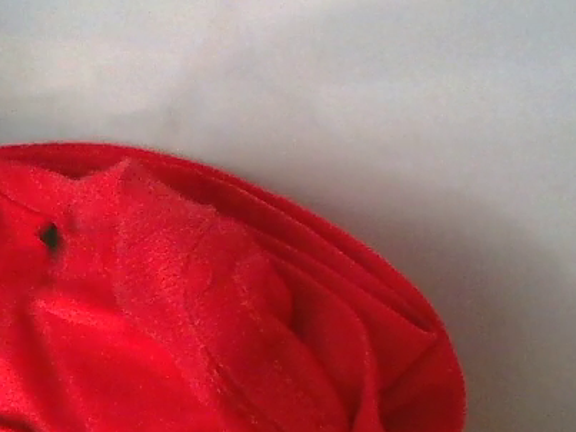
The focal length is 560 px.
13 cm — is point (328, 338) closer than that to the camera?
Yes.

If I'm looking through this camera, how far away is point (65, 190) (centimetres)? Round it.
15 cm from the camera.

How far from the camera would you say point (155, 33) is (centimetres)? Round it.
Estimated at 16 cm.

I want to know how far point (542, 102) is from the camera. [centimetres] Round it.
Roughly 9 cm from the viewpoint.

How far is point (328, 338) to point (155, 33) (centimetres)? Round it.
Somewhere around 11 cm.

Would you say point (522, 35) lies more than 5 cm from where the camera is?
Yes.

